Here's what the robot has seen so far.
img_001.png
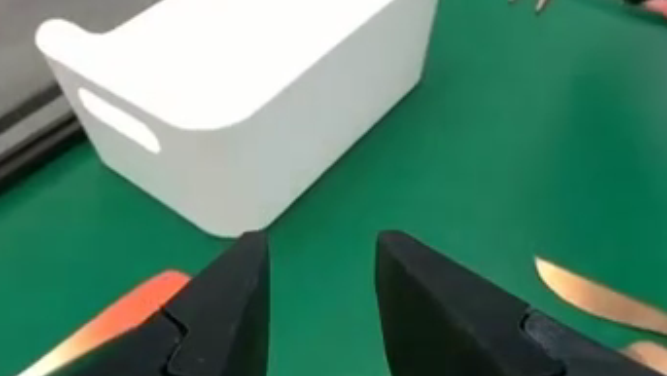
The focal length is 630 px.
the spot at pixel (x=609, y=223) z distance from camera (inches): 12
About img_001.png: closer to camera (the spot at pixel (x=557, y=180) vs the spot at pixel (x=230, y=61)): spot at pixel (x=557, y=180)
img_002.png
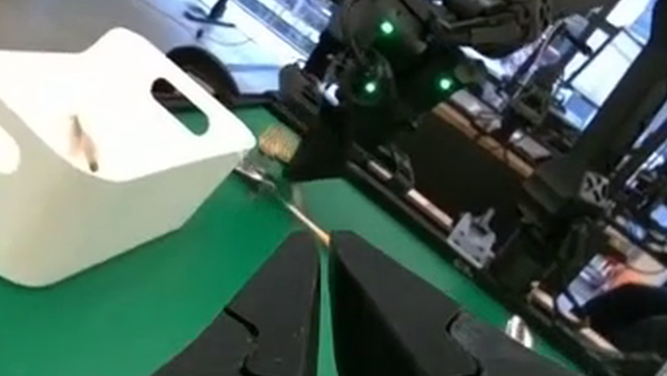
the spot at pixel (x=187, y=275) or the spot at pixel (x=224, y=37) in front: spot at pixel (x=187, y=275)
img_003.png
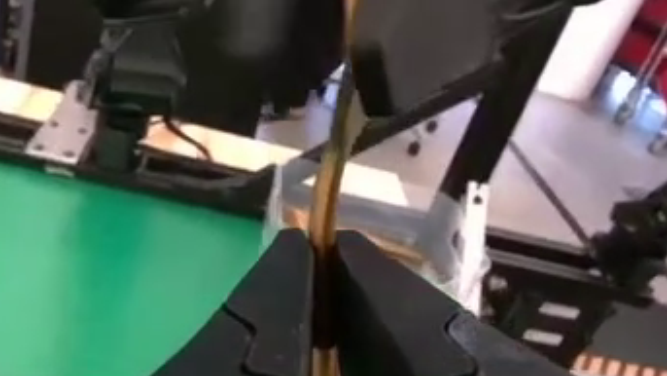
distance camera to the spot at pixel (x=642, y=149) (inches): 174
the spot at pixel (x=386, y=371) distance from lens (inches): 3
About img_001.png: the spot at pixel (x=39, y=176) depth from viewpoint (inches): 14
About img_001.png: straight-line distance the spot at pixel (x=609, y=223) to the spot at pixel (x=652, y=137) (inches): 3
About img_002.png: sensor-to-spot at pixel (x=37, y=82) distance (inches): 15
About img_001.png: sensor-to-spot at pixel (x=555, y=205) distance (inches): 13
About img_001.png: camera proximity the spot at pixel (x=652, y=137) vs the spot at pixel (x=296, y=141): spot at pixel (x=296, y=141)
